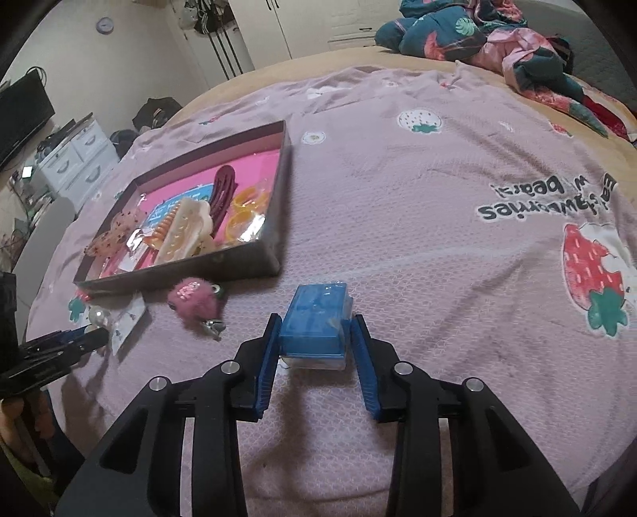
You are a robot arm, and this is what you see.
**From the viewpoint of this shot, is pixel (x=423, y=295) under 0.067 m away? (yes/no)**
No.

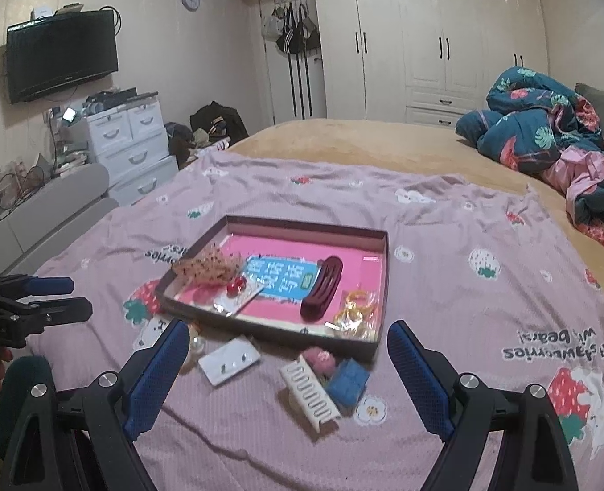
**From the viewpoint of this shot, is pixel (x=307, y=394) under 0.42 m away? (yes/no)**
Yes.

